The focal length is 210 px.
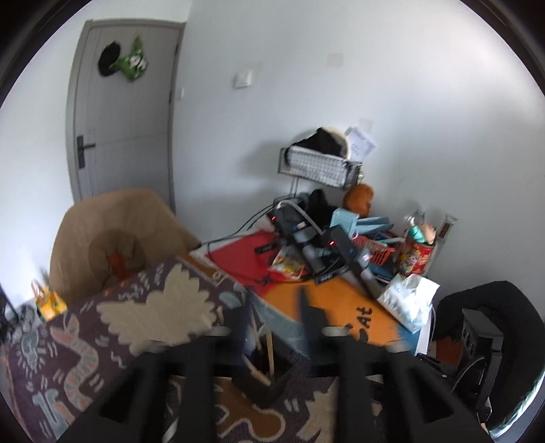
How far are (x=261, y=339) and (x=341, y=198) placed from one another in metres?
0.617

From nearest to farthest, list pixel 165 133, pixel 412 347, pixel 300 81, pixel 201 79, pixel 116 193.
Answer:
pixel 412 347, pixel 116 193, pixel 300 81, pixel 201 79, pixel 165 133

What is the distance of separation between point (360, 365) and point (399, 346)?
0.075 feet

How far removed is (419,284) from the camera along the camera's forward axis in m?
0.388

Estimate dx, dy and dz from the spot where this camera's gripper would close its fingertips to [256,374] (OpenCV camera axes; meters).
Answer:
(-0.020, 0.116, 0.064)

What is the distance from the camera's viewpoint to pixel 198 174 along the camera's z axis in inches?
51.90

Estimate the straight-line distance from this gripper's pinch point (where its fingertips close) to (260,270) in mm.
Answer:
428

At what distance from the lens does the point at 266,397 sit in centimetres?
20.5

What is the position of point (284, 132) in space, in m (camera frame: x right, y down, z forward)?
(0.045, -0.443, 0.814)

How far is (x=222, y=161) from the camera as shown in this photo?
1.115m

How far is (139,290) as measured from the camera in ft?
1.356

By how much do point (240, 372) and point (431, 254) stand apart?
63.7 centimetres

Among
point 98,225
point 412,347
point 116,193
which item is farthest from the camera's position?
point 116,193

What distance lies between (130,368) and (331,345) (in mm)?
78

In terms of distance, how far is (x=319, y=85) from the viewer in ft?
2.091

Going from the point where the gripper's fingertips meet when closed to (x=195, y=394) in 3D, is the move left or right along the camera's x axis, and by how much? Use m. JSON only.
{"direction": "left", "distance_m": 0.024}

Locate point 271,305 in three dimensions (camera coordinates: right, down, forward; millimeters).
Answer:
(-7, 148, 439)

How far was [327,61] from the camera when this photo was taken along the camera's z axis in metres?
0.572

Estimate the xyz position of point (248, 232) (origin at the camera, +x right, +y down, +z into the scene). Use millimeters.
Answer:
(-89, -17, 725)

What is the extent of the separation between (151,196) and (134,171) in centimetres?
105.4

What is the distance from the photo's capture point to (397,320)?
42.7 centimetres

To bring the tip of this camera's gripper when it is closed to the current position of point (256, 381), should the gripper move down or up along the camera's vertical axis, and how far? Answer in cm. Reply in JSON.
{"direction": "down", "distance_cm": 13.1}

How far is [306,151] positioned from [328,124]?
0.616 feet

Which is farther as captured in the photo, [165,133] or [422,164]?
[165,133]

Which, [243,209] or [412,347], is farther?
[243,209]

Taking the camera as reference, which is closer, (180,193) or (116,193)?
(116,193)

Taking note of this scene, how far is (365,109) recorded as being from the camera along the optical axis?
0.576m
